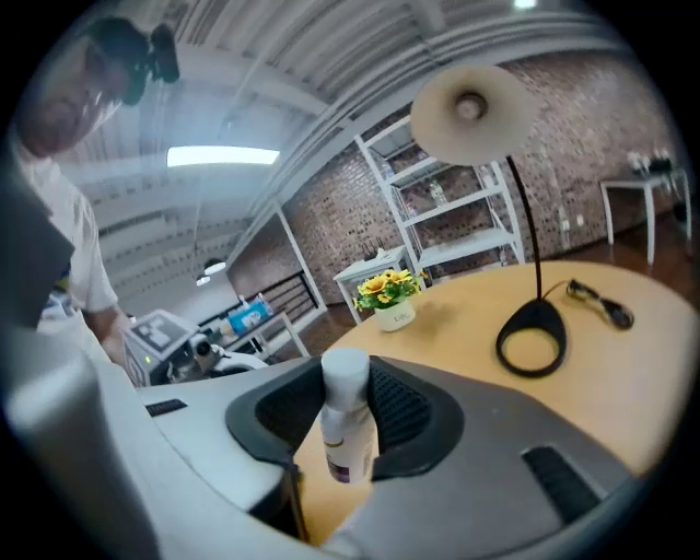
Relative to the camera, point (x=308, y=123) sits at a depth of 194.9 cm.
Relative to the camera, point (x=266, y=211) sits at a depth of 332.0 cm.
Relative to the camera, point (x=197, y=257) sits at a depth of 451.0 cm.
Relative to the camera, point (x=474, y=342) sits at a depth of 30.0 cm.
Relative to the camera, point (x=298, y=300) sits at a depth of 351.9 cm.
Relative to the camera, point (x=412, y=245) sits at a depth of 212.1 cm.
